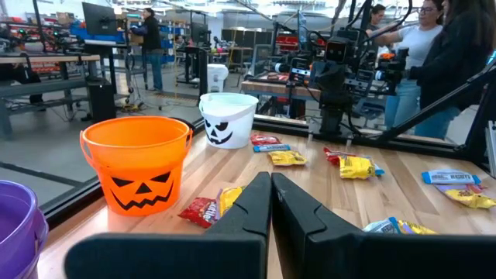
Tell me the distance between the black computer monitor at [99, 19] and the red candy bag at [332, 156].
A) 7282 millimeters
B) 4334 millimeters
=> B) 4334 millimeters
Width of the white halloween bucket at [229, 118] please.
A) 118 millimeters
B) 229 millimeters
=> A) 118 millimeters
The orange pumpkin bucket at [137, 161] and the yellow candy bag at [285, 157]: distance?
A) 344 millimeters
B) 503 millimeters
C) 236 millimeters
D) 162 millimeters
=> A) 344 millimeters
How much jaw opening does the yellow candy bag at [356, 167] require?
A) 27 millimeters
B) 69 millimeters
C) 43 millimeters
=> B) 69 millimeters
